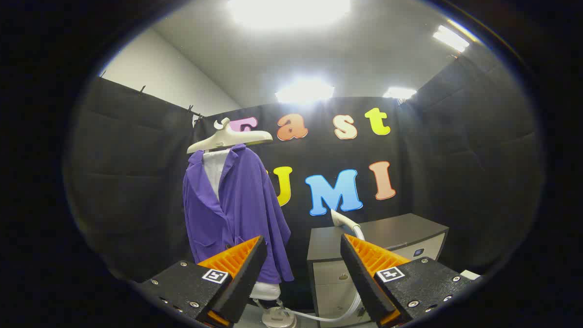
**Question:** From where the camera stands, is the low cabinet seen at (x=392, y=233) or the spot at (x=414, y=76) closer?
**Answer:** the low cabinet seen at (x=392, y=233)

**Question:** How far away from the viewer does the purple shirt seen at (x=237, y=207) sit?
**Answer:** 471 mm

**Question:** How far does the spot at (x=398, y=163) sit from the purple shirt seen at (x=237, y=207)?
**Answer:** 1096 mm

